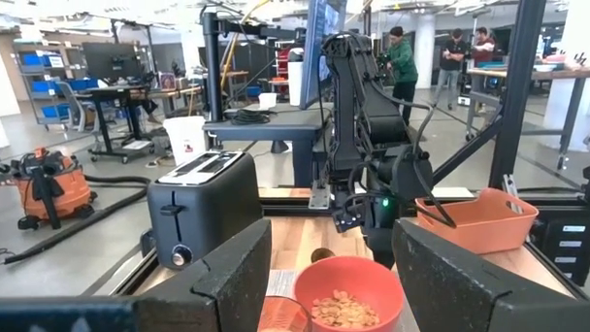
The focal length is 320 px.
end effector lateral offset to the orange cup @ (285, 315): 3 centimeters to the left.
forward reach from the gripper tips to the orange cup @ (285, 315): 19 centimeters.
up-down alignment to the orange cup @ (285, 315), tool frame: 22 centimeters down.
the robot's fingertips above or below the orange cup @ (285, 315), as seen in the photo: Above.
